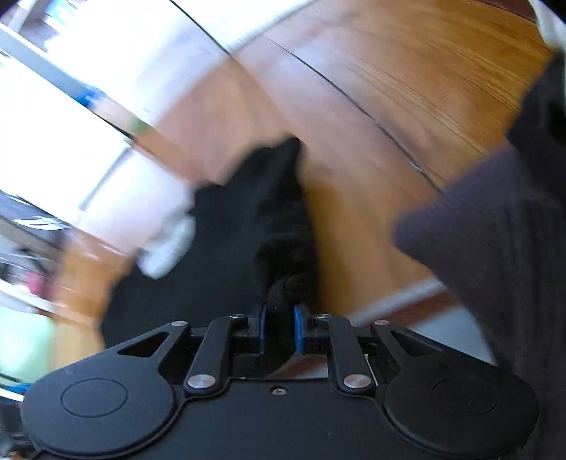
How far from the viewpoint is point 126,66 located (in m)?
0.726

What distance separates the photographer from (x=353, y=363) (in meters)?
0.065

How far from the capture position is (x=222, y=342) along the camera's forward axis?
3.05 inches

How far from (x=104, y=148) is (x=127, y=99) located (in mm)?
334

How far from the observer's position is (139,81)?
2.623ft

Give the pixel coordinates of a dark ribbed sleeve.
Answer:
[495,247]

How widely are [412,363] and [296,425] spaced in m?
0.037

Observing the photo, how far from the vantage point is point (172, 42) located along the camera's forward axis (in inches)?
28.38

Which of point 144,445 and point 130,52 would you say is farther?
point 130,52

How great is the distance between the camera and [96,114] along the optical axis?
2.936 ft

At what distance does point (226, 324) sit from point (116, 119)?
4.221 feet

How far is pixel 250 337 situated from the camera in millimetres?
91

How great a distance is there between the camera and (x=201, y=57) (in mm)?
811

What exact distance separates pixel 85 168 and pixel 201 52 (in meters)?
0.855

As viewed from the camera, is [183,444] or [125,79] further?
[125,79]

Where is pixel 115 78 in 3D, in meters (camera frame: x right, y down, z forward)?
(-0.652, -0.670, 0.743)

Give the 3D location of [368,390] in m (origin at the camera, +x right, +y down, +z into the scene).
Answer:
(0.021, 0.034, 0.054)

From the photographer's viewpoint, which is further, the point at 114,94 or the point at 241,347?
the point at 114,94
